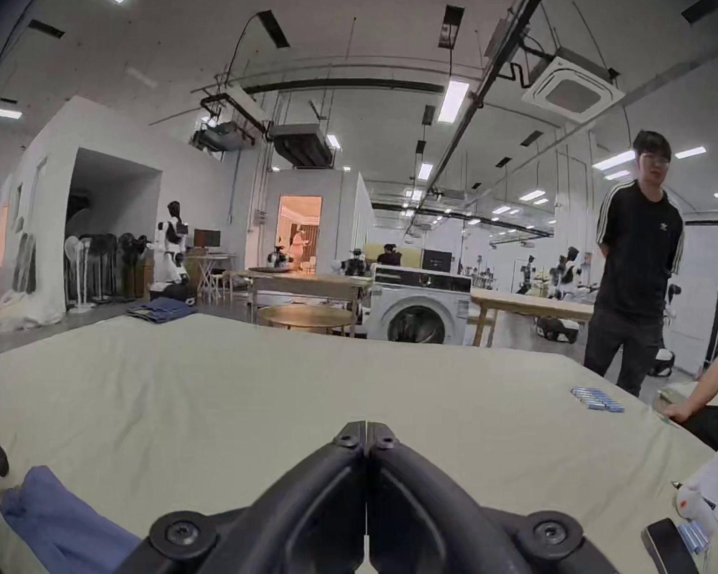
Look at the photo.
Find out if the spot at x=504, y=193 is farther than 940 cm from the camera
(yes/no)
no
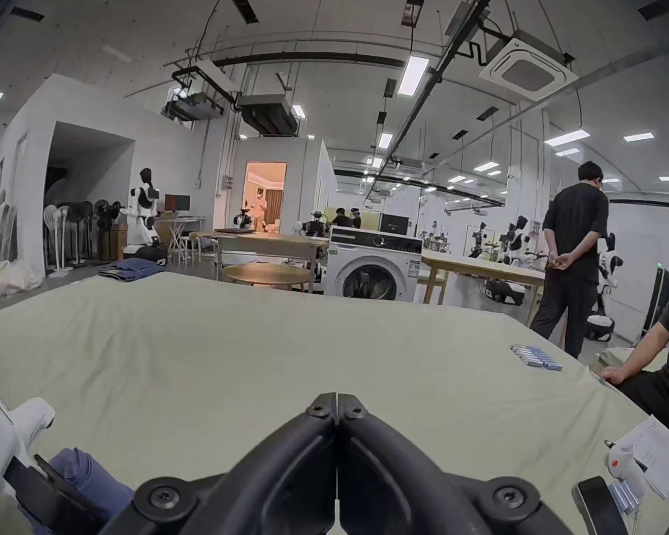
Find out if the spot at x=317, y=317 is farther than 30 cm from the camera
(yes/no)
yes
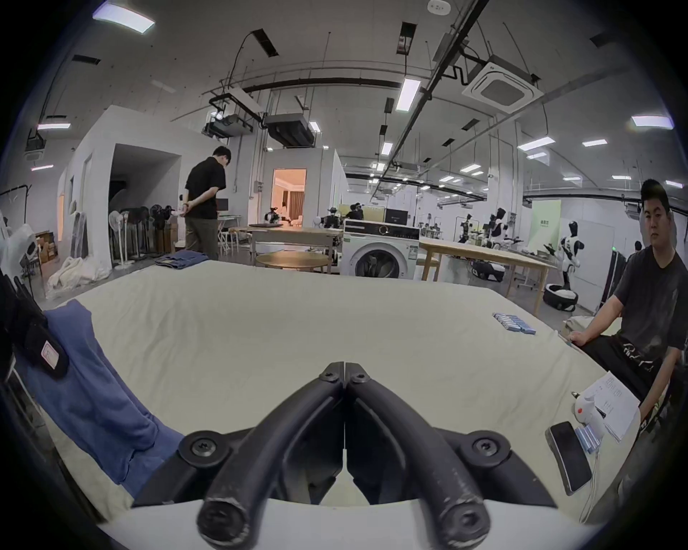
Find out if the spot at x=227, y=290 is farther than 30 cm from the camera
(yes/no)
yes
